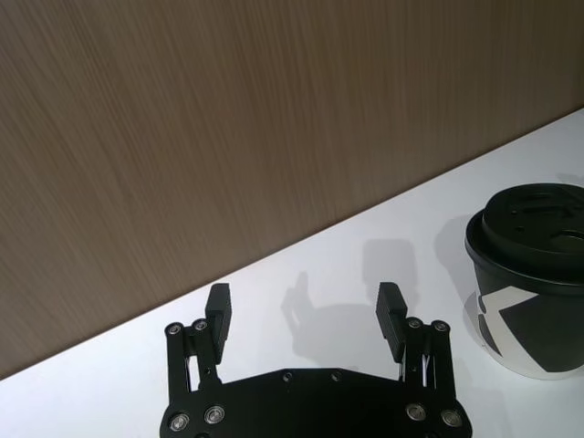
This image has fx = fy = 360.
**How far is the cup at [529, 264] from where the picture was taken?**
It's 18.9 cm away.

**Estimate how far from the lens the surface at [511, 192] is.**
The surface at [511, 192] sits about 23.0 cm away.

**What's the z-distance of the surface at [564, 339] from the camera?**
I'd estimate 20.4 cm.

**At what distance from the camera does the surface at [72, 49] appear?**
27.3 cm from the camera.

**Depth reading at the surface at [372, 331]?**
29.6 cm.

